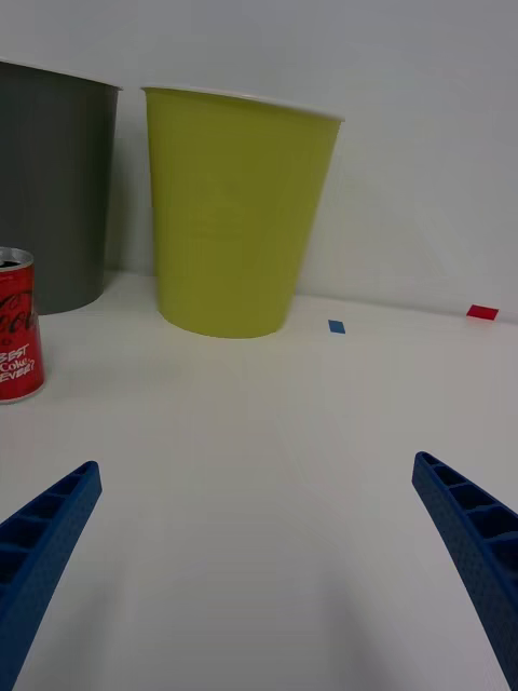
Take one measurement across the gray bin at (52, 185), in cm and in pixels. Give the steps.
Actual size ≈ 22.6 cm
Edge pixels: (59, 73), (59, 312)
Size in the image = 312 − 73 = 239 px
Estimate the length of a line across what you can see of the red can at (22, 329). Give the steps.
Actual size ≈ 10.8 cm
Edge pixels: (22, 251), (22, 397)
Size in the image = 397 − 251 = 146 px
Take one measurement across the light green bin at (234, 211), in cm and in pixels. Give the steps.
Actual size ≈ 22.8 cm
Edge pixels: (210, 336), (243, 97)
Size in the image = √((243 − 210)² + (336 − 97)²) = 241 px
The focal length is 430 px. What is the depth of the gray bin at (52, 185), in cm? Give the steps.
Distance = focal length × actual size ÷ size in the image = 430 × 22.6 ÷ 239 = 40.7 cm
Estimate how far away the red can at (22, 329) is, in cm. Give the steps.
Distance = focal length × actual size ÷ size in the image = 430 × 10.8 ÷ 146 = 31.8 cm
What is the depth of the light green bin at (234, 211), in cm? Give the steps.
Distance = focal length × actual size ÷ size in the image = 430 × 22.8 ÷ 241 = 40.7 cm
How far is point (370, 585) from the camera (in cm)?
22.4
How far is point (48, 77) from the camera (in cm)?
34.6
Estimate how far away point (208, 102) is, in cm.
34.1
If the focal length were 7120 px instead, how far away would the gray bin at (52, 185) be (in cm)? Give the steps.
Distance = focal length × actual size ÷ size in the image = 7120 × 22.6 ÷ 239 = 673.3 cm
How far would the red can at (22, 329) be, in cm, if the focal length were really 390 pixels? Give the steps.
Distance = focal length × actual size ÷ size in the image = 390 × 10.8 ÷ 146 = 28.8 cm
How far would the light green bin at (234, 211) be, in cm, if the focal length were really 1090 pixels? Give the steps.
Distance = focal length × actual size ÷ size in the image = 1090 × 22.8 ÷ 241 = 103.1 cm
